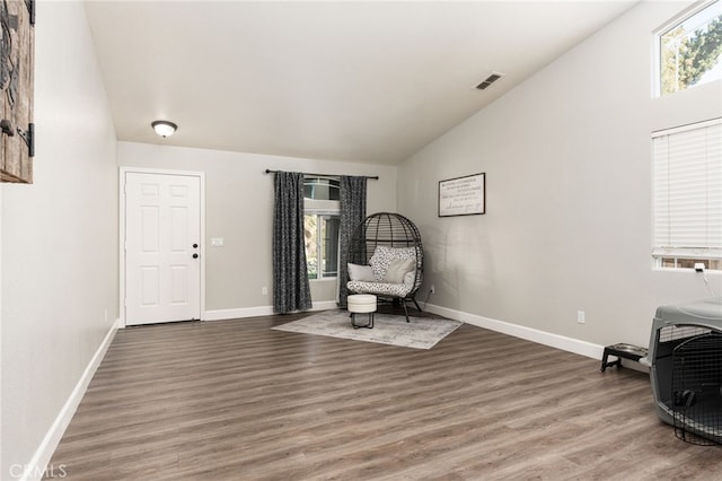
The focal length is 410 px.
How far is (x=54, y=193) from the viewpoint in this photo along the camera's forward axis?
205cm

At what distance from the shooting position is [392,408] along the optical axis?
2.56 m

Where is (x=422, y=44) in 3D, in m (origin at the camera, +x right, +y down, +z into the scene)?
(0.54, -1.72, 3.58)

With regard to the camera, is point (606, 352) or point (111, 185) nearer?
point (606, 352)

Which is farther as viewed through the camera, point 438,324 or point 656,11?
point 438,324

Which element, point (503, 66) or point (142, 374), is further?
point (503, 66)

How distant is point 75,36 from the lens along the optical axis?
8.34 feet

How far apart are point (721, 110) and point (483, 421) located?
276cm

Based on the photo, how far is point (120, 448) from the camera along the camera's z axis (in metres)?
2.06

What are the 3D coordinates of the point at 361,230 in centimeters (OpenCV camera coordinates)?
(1, -15, 637)

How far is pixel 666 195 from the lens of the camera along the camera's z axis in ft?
10.6

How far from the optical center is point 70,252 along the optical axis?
2391 mm

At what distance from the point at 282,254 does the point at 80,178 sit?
3143 millimetres

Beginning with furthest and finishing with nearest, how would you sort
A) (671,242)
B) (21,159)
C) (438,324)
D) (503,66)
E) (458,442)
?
(438,324)
(503,66)
(671,242)
(458,442)
(21,159)

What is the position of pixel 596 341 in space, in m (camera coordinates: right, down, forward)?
(2.13, 0.91, 3.69)

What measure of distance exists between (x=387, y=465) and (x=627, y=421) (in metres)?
1.52

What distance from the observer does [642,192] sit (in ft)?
11.0

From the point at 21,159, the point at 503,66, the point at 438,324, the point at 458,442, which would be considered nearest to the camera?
the point at 21,159

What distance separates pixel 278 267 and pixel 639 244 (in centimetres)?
418

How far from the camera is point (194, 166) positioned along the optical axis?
17.5ft

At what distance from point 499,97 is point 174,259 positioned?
4457mm

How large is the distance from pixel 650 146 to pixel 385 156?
358 cm

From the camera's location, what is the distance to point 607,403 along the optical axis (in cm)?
266
